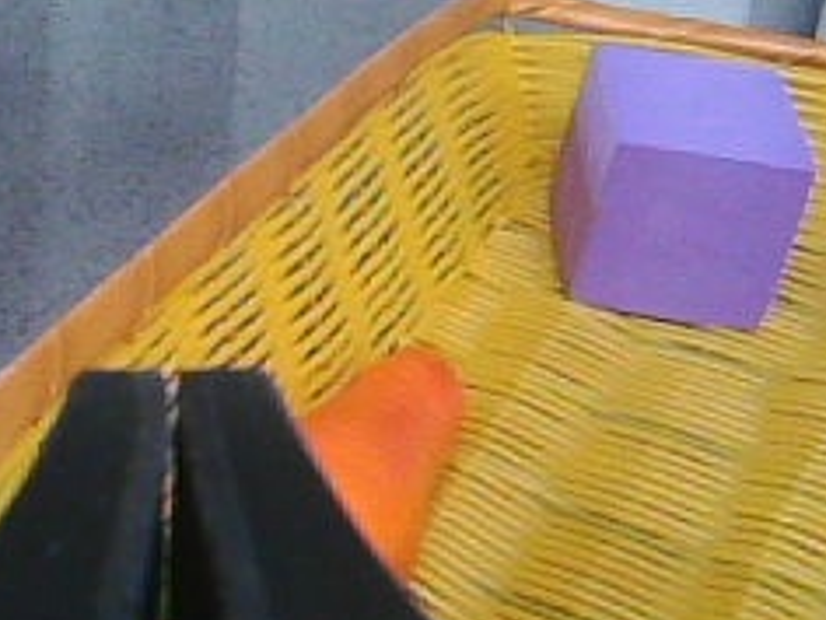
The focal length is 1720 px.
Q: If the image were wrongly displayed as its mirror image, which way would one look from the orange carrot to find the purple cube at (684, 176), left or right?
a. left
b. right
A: a
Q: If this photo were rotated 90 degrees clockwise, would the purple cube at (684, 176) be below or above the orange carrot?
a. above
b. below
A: b
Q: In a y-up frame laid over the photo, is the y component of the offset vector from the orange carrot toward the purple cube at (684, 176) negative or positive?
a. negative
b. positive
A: b
